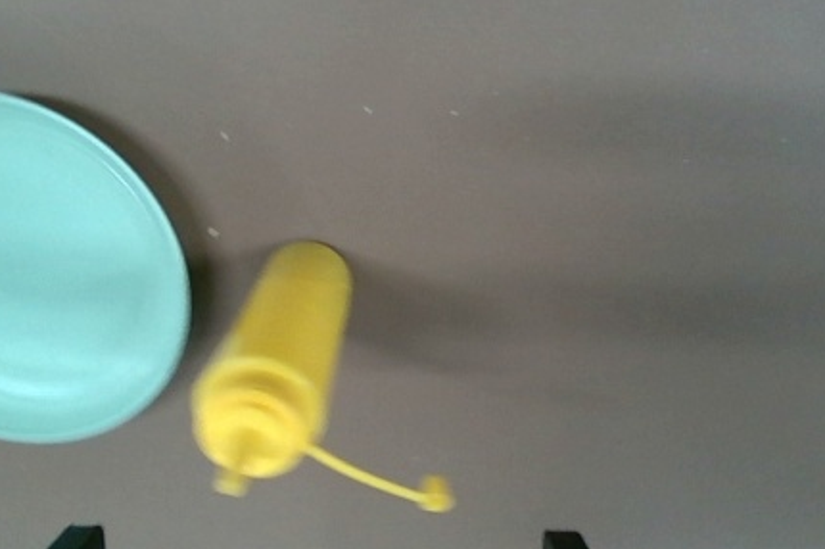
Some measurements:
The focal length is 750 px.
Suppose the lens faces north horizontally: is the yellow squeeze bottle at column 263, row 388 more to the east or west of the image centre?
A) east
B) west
B
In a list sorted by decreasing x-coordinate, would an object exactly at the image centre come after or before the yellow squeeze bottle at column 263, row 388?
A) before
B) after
A
